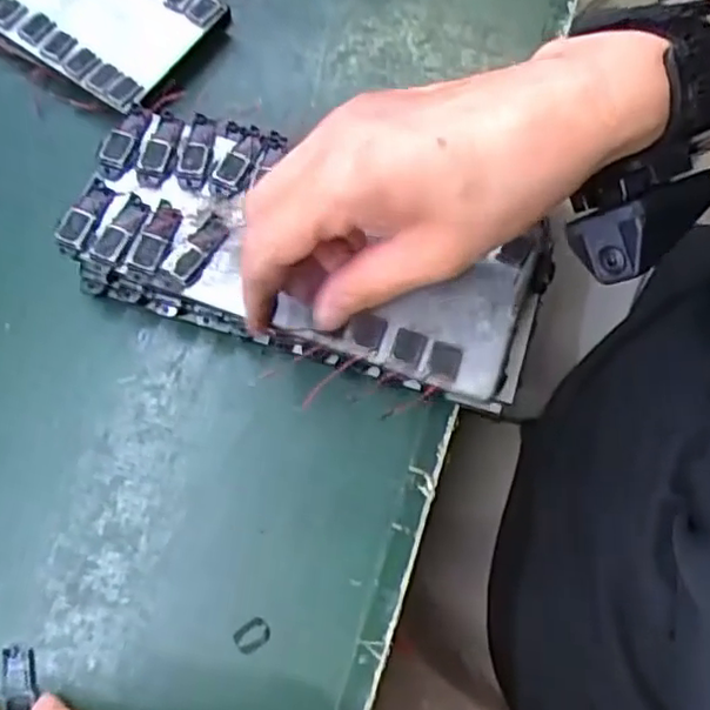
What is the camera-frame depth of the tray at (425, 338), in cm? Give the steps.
Edges: (84, 188), (535, 320)
True size across the view ~ 21.1 cm
Apparent size = sqrt((535 - 84)**2 + (320 - 188)**2) = 470 px
Focal length ~ 750 px
Depth = focal length * true size / apparent size = 750 * 21.1 / 470 = 33.7 cm
